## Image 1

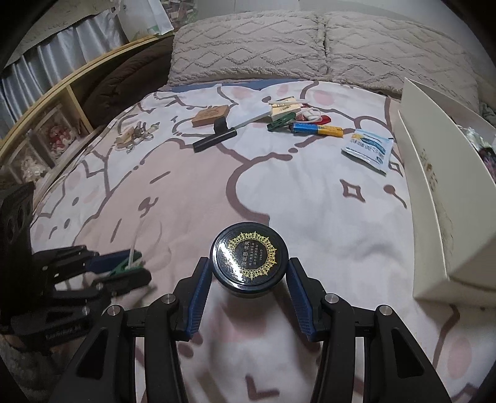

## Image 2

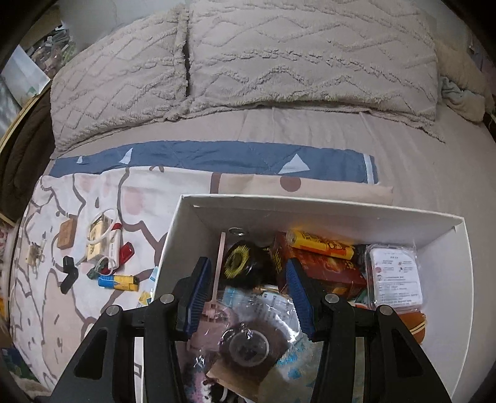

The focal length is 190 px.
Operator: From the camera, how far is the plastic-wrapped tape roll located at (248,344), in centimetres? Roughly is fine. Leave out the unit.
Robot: 12
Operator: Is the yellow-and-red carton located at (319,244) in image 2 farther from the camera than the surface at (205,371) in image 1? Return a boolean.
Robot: True
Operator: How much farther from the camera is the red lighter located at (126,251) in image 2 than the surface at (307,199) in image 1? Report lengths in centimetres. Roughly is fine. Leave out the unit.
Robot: 5
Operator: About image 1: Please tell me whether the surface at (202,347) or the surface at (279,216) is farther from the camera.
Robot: surface at (279,216)
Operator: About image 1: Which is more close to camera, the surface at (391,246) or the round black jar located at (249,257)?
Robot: round black jar located at (249,257)
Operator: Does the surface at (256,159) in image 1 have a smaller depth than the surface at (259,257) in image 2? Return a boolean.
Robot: False
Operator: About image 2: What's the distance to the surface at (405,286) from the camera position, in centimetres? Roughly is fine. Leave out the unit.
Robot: 13
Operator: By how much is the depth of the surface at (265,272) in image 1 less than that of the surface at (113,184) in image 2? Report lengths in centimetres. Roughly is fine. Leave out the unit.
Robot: 18
